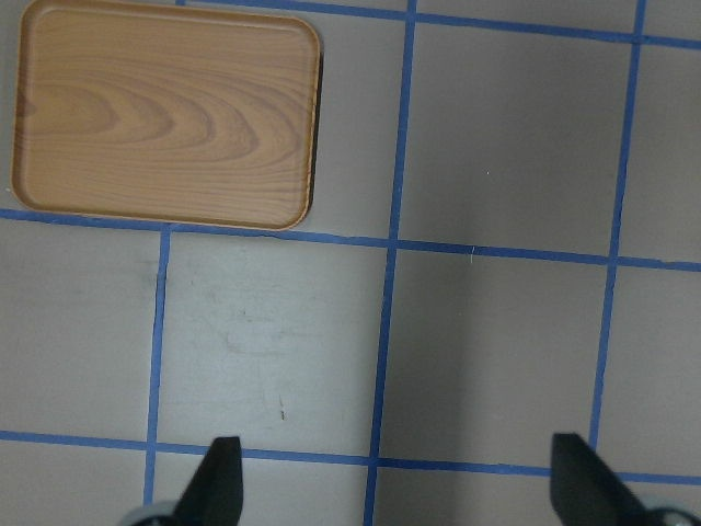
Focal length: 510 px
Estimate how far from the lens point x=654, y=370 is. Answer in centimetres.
Around 55.8 centimetres.
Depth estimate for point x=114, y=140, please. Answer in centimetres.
Depth: 53.0 centimetres.
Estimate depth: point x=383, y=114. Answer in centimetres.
Roughly 53.8 centimetres from the viewpoint.
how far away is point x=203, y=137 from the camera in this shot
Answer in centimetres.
I'd estimate 53.2 centimetres.
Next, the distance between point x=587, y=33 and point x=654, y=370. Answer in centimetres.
Around 37.4 centimetres, point to point.
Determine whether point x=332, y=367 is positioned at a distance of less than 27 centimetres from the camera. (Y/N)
N
